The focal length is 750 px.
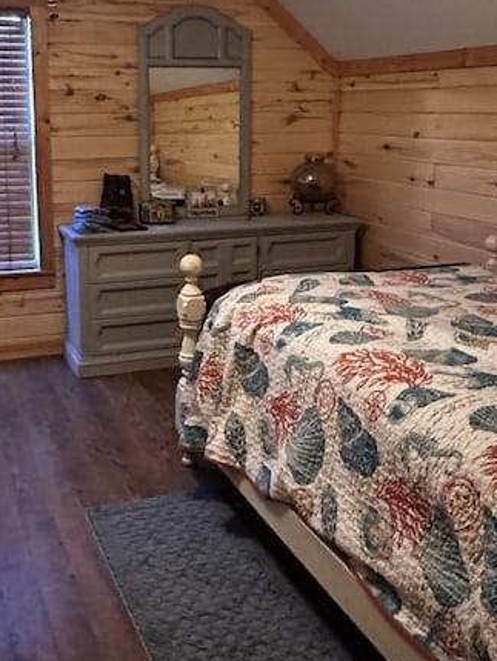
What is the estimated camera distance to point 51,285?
14.1ft

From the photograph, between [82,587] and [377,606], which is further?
[82,587]

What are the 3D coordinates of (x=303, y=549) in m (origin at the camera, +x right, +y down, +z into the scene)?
(0.15, 0.61, 2.24)

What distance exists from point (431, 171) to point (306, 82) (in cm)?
112

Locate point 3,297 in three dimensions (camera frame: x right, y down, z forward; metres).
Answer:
(-1.40, -0.19, 4.19)

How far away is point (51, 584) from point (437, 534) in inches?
50.3

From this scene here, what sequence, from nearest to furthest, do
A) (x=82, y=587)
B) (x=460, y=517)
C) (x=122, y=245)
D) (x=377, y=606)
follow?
(x=460, y=517), (x=377, y=606), (x=82, y=587), (x=122, y=245)

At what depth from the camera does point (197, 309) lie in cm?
284

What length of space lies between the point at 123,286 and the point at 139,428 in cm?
90

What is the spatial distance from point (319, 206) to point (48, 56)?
1879 millimetres

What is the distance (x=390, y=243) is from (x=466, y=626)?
307 centimetres

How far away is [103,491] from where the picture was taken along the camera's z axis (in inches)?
114

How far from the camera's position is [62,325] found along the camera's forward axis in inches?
172

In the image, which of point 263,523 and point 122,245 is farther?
point 122,245

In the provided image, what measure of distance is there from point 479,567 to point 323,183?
3326 millimetres

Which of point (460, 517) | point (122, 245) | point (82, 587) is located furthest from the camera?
point (122, 245)

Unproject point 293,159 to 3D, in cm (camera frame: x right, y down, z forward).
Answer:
(28, -110, 472)

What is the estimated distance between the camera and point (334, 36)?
432 cm

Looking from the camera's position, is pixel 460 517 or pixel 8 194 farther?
pixel 8 194

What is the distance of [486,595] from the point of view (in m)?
1.48

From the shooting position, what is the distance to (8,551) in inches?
99.4

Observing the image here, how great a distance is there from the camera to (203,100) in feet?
14.4

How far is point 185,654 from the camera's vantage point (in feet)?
6.92
